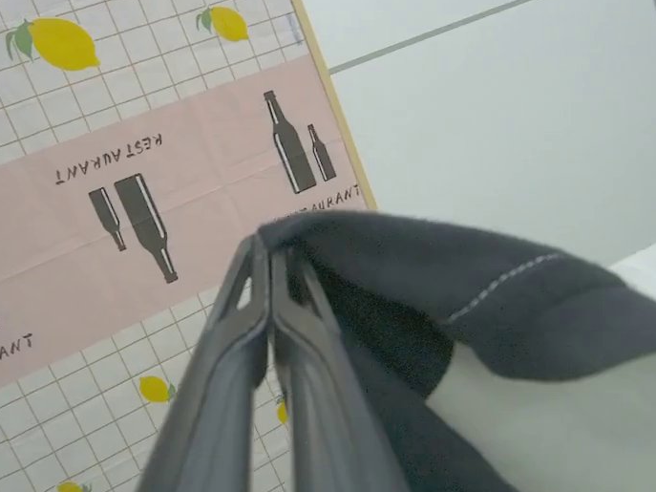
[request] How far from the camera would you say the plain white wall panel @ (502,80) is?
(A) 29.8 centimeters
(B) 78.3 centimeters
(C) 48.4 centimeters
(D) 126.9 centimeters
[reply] (D)
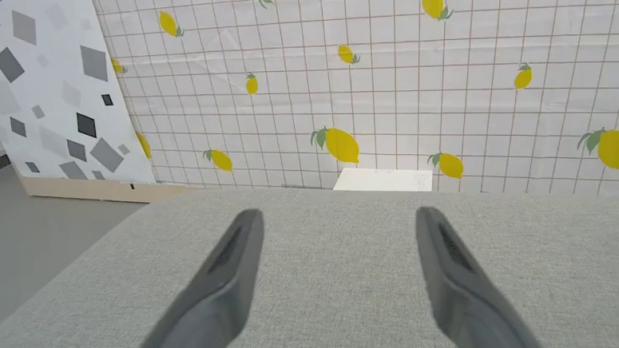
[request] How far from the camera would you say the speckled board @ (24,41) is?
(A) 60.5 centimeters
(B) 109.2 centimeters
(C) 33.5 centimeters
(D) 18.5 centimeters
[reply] (B)
